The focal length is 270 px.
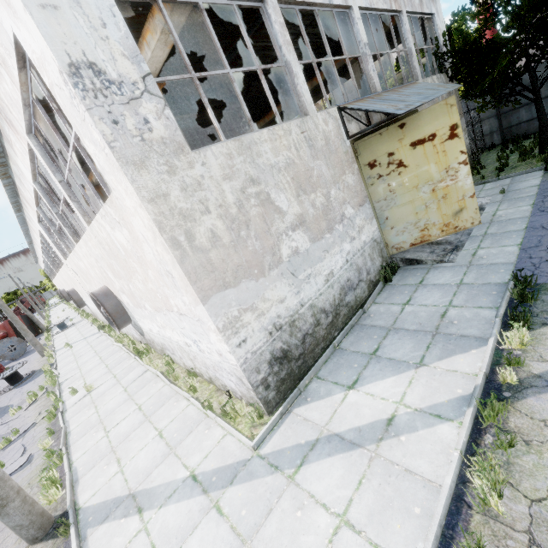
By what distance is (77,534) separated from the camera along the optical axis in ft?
17.2

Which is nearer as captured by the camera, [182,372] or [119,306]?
[182,372]

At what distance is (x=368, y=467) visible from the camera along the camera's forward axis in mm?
4129

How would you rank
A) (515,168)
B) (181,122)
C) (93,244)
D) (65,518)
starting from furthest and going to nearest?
(181,122)
(515,168)
(93,244)
(65,518)

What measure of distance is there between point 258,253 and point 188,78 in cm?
361

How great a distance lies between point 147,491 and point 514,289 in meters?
8.62

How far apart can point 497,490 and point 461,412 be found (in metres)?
1.18

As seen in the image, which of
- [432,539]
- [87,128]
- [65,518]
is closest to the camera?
[432,539]

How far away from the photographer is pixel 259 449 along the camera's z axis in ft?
17.3

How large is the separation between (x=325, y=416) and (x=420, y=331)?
9.44 feet

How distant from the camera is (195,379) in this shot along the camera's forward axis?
8.13 meters

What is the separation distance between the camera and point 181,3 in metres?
5.26

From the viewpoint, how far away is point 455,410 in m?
4.32

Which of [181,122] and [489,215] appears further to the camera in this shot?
[181,122]

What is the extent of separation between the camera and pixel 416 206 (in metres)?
8.69

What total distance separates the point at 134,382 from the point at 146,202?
8.37 meters

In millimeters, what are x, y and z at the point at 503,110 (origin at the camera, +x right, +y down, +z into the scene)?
(14603, -10454, 17469)

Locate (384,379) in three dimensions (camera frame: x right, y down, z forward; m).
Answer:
(2.20, 2.10, 5.44)

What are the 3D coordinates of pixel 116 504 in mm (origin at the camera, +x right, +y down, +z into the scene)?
(-3200, 4675, 5551)

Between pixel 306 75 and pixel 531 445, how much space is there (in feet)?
76.2

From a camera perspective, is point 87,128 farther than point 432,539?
Yes

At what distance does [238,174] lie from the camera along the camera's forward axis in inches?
222

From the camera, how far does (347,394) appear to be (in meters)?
5.52
